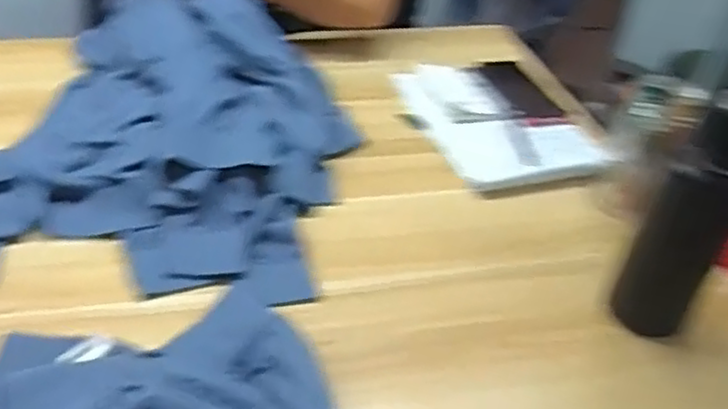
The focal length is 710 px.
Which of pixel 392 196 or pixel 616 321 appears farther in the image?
pixel 392 196

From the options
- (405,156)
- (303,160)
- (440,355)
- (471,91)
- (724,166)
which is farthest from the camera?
(471,91)

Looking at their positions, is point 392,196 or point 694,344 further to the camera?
point 392,196

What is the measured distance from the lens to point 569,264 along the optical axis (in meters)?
0.779

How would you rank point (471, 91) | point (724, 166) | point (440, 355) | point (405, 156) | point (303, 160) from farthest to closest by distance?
1. point (471, 91)
2. point (405, 156)
3. point (303, 160)
4. point (440, 355)
5. point (724, 166)

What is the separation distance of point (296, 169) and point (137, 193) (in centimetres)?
18.0

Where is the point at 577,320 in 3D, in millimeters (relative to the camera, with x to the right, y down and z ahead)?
(209, 115, 721)

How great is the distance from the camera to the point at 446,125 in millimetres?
976

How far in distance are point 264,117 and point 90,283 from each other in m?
0.282

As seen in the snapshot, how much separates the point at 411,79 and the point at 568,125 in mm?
225

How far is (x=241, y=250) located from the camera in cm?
73.1

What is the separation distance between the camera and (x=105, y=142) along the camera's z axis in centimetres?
78.8

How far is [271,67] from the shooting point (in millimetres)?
925

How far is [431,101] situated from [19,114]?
1.899 feet

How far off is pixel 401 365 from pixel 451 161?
321 millimetres

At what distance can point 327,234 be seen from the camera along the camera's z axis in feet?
2.555

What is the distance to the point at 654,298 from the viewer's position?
0.688m

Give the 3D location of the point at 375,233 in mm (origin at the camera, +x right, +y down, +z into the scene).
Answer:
(12, 32, 795)

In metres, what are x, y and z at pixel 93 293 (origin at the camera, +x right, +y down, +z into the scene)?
(-0.267, 0.088, 0.681)

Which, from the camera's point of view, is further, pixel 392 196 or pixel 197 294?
pixel 392 196

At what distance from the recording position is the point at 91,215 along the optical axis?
0.743 metres

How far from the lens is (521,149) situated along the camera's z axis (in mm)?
951

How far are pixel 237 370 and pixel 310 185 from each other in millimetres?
277
